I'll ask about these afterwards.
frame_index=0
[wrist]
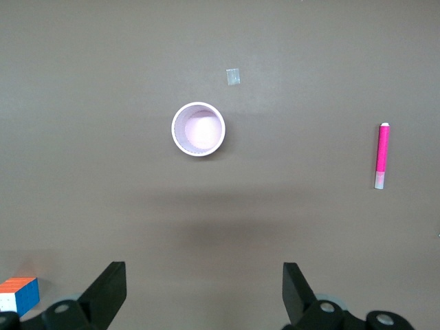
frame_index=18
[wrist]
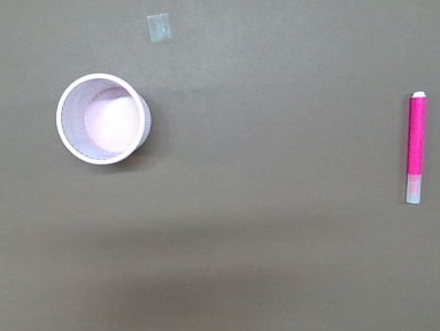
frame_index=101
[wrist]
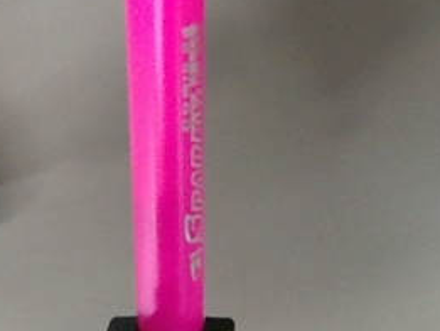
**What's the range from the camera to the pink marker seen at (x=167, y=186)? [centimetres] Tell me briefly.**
Around 12.7 cm.

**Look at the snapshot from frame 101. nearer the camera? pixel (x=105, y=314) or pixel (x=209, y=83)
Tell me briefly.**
It's pixel (x=209, y=83).

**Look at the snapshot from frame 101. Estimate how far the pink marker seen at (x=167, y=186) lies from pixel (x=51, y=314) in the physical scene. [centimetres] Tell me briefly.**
The distance is about 27.2 cm.

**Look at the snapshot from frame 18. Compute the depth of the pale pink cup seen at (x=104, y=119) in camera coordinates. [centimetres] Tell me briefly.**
Its depth is about 53.4 cm.

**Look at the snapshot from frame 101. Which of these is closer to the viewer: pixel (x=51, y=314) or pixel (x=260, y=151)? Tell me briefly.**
Pixel (x=260, y=151) is closer to the camera.

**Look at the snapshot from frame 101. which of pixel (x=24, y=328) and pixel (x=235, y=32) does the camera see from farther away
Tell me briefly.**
It's pixel (x=24, y=328).

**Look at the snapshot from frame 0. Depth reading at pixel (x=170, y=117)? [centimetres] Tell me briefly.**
Depth: 54.0 cm.

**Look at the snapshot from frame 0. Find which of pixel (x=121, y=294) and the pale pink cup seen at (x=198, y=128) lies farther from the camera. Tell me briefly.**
The pale pink cup seen at (x=198, y=128) is further away.

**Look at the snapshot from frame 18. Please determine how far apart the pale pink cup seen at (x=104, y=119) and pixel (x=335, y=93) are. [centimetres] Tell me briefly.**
I get 27.8 cm.

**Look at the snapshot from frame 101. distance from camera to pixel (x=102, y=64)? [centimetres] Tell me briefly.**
Estimated at 28.2 cm.

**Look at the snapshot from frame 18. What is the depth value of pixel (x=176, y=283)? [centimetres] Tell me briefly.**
Maybe 56.2 cm.

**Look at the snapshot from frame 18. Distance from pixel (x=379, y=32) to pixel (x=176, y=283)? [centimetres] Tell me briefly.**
Looks like 38.6 cm.

